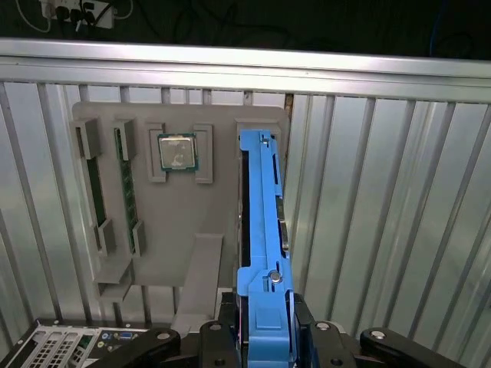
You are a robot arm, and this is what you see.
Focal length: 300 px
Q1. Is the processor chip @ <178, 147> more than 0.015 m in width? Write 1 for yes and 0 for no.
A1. 1

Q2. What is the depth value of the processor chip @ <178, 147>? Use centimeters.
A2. 29.2 cm.

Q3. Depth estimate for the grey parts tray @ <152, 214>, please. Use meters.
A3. 0.333 m.

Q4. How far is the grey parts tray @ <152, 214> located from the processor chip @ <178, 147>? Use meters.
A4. 0.088 m.

